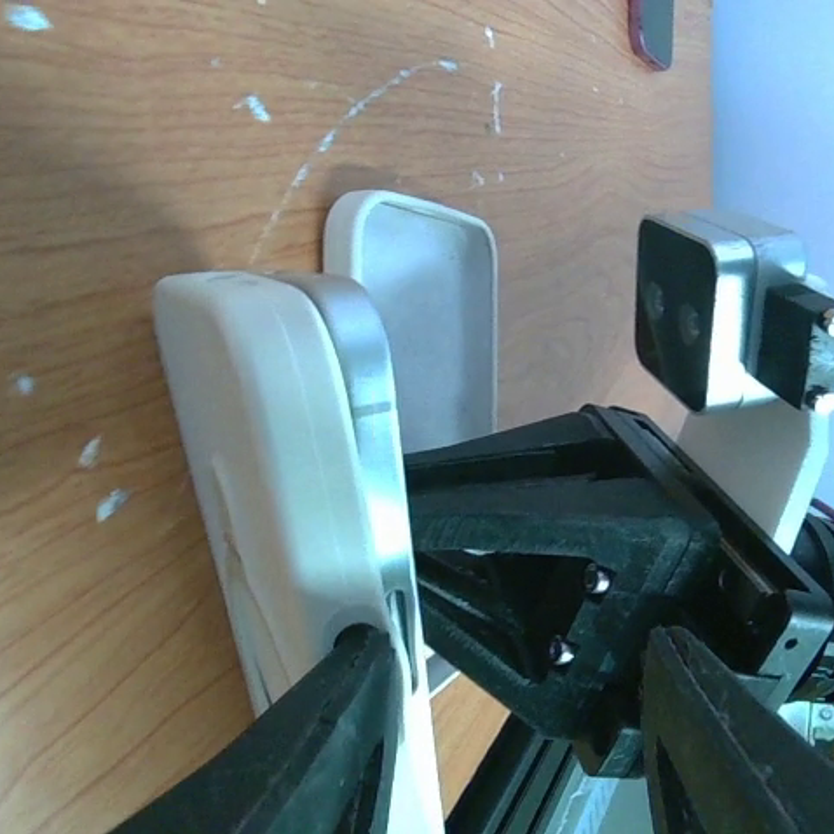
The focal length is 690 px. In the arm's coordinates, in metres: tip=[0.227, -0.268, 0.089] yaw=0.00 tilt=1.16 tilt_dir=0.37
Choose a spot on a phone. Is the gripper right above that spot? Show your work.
Phone: at (644, 44)
Where the gripper would land: (124, 585)
Offset right in the image ≈ 0.324 m
Offset up in the image ≈ 0.224 m
Image right, in the arm's axes = (cos(yaw), sin(yaw)) = (cos(0.00), sin(0.00)) = (1.000, 0.000)
Image up, in the arm's axes = (-sin(yaw), cos(yaw)) = (0.000, 1.000)
Move = offset right × image right + offset up × image up = 0.324 × (1.000, 0.000) + 0.224 × (0.000, 1.000) = (0.324, 0.224) m
Goal = tip + move = (0.227, -0.268) + (0.324, 0.224) = (0.551, -0.044) m
Distance to move = √(0.324² + 0.224²) = 0.394 m
Lined up (within 0.02 m)? 0.394 ≥ 0.02, so no
